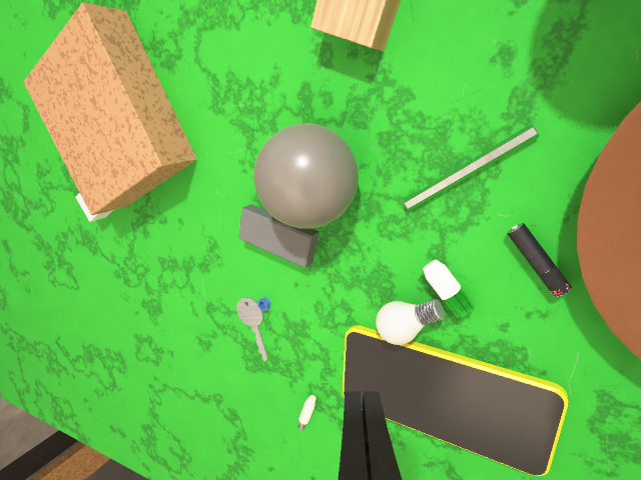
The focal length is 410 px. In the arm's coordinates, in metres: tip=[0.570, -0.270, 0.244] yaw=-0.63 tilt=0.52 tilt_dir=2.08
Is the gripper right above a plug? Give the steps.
Plug: at (448, 288)
Where the gripper would land: (458, 245)
Error right in the image: about -0.001 m
Error up in the image: about -0.024 m
Image right, in the arm's axes = (cos(yaw), sin(yaw)) = (cos(-0.63), sin(-0.63)) = (0.808, -0.589)
Image up, in the arm's axes = (-sin(yaw), cos(yaw)) = (0.589, 0.808)
Move = error right * image right + error up * image up = -0.001 * (0.808, -0.589) + (-0.024) * (0.589, 0.808) = (-0.015, -0.019) m
Target = tip + move = (0.570, -0.270) + (-0.015, -0.019) = (0.555, -0.289) m
Length of the move = sqrt((-0.015)^2 + (-0.019)^2) = 0.024 m
Lined up (within 0.02 m)? 0.024 >= 0.02, so no
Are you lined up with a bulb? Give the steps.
Bulb: at (407, 320)
Where the gripper would land: (458, 245)
Error right in the image: about -0.022 m
Error up in the image: about -0.047 m
Image right, in the arm's axes = (cos(yaw), sin(yaw)) = (cos(-0.63), sin(-0.63)) = (0.808, -0.589)
Image up, in the arm's axes = (-sin(yaw), cos(yaw)) = (0.589, 0.808)
Move = error right * image right + error up * image up = -0.022 * (0.808, -0.589) + (-0.047) * (0.589, 0.808) = (-0.045, -0.025) m
Target = tip + move = (0.570, -0.270) + (-0.045, -0.025) = (0.525, -0.295) m
Length of the move = sqrt((-0.045)^2 + (-0.025)^2) = 0.051 m
Lined up (within 0.02 m)? 0.051 >= 0.02, so no
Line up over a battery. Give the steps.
Battery: at (539, 260)
Where the gripper would land: (458, 245)
Error right in the image: about 0.045 m
Error up in the image: about 0.002 m
Image right, in the arm's axes = (cos(yaw), sin(yaw)) = (cos(-0.63), sin(-0.63)) = (0.808, -0.589)
Image up, in the arm's axes = (-sin(yaw), cos(yaw)) = (0.589, 0.808)
Move = error right * image right + error up * image up = 0.045 * (0.808, -0.589) + 0.002 * (0.589, 0.808) = (0.038, -0.025) m
Target = tip + move = (0.570, -0.270) + (0.038, -0.025) = (0.608, -0.295) m
Length of the move = sqrt(0.038^2 + (-0.025)^2) = 0.045 m
Lined up before moving (within 0.02 m)? 0.045 >= 0.02, so no
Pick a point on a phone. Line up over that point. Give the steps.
Phone: at (459, 399)
Where the gripper would land: (458, 245)
Error right in the image: about 0.013 m
Error up in the image: about -0.106 m
Image right, in the arm's axes = (cos(yaw), sin(yaw)) = (cos(-0.63), sin(-0.63)) = (0.808, -0.589)
Image up, in the arm's axes = (-sin(yaw), cos(yaw)) = (0.589, 0.808)
Move = error right * image right + error up * image up = 0.013 * (0.808, -0.589) + (-0.106) * (0.589, 0.808) = (-0.052, -0.093) m
Target = tip + move = (0.570, -0.270) + (-0.052, -0.093) = (0.518, -0.363) m
Length of the move = sqrt((-0.052)^2 + (-0.093)^2) = 0.107 m
Lined up before moving (within 0.02 m)? 0.107 >= 0.02, so no
